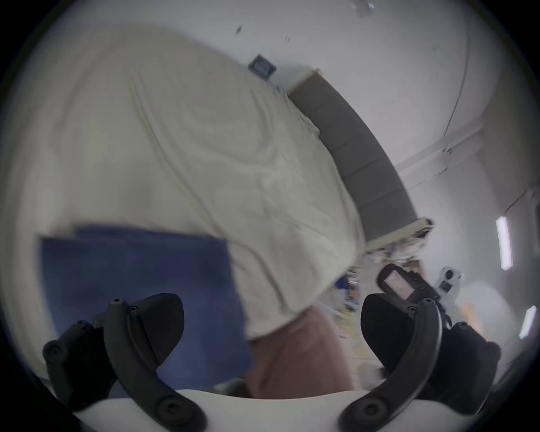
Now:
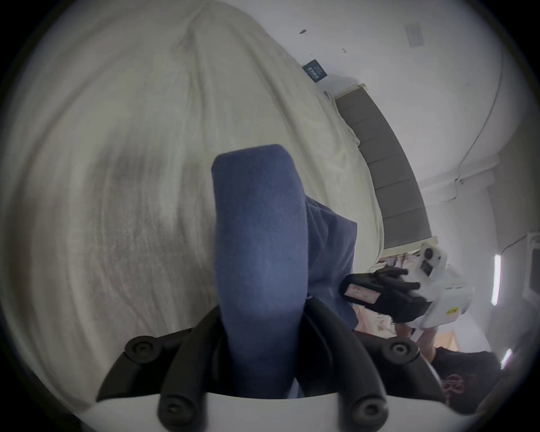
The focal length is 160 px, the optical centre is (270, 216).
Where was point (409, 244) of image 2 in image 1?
[394, 231]
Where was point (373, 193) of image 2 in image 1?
[339, 183]
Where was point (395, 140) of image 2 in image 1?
[358, 119]
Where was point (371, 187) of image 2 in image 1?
[336, 176]
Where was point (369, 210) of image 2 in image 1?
[332, 204]
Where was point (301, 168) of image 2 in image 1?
[168, 191]
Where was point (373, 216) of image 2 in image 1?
[342, 209]
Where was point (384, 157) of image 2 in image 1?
[348, 140]
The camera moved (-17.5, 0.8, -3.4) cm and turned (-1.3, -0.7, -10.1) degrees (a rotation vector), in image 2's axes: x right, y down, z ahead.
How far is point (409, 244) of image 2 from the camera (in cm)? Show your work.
In image 1: (394, 231)
Lens distortion: too large to triangulate
Depth ~ 61.4 cm
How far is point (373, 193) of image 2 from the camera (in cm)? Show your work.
In image 1: (339, 183)
Lens distortion: too large to triangulate
Depth ~ 70.2 cm
